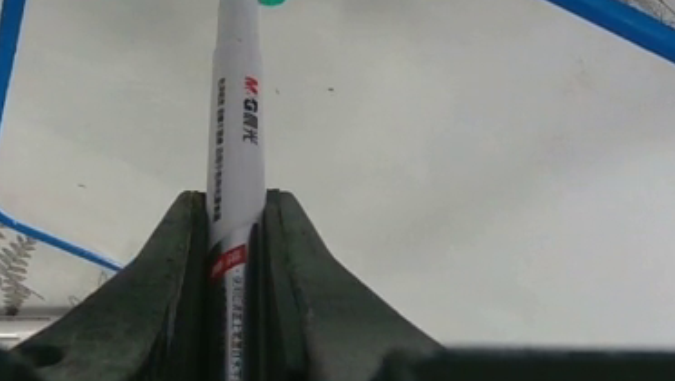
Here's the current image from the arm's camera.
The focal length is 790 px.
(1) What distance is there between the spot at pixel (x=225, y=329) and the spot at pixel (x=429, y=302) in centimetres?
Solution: 18.9 cm.
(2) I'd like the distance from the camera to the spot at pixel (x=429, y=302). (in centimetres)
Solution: 29.1 cm.
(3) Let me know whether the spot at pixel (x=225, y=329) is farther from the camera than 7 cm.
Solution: Yep.
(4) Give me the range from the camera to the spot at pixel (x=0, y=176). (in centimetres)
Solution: 27.1 cm.
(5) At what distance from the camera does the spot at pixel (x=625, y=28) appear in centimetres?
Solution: 17.5 cm.
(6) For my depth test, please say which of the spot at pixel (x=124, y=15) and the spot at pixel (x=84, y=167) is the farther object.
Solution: The spot at pixel (x=84, y=167).
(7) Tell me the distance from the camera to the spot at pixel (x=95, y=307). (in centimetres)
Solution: 9.0 cm.
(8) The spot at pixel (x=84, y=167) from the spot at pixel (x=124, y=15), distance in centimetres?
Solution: 7.7 cm.
